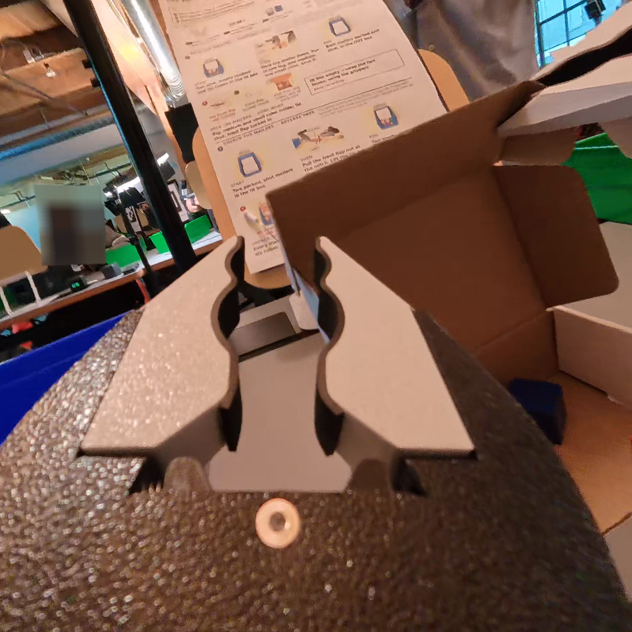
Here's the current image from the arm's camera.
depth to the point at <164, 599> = 4.5 centimetres
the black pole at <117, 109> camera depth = 63.3 centimetres
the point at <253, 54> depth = 42.6 centimetres
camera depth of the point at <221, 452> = 31.5 centimetres
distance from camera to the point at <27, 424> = 6.4 centimetres
